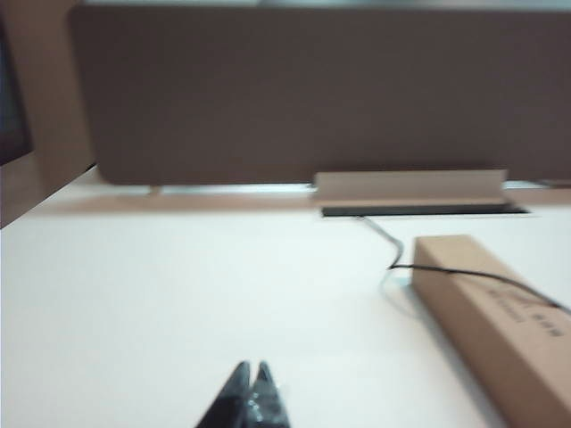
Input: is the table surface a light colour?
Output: yes, it's white
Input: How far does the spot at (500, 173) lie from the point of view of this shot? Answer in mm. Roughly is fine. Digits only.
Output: 798
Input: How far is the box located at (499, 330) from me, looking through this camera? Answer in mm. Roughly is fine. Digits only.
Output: 314
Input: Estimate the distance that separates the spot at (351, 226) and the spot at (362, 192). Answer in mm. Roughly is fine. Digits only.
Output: 142
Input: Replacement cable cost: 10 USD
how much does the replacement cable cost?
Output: The replacement cable costs 10 USD.
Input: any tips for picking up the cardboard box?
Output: Grip it gently across its narrow sides and keep clear of the black cable lying over it.
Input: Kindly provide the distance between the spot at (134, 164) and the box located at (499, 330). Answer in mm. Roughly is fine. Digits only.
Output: 698
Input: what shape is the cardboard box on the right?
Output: long rectangular block
